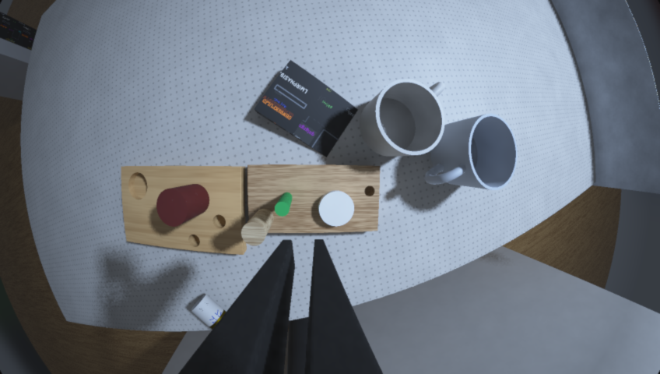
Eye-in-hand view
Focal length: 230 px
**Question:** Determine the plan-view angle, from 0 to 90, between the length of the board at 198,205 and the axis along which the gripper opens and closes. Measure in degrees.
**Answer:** 3

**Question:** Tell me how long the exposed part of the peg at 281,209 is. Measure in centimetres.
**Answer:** 6.7

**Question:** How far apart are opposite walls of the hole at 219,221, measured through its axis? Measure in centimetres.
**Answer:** 1.6

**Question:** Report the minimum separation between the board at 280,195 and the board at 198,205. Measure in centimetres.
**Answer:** 0.7

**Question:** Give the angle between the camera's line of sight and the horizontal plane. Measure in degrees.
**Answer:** 81

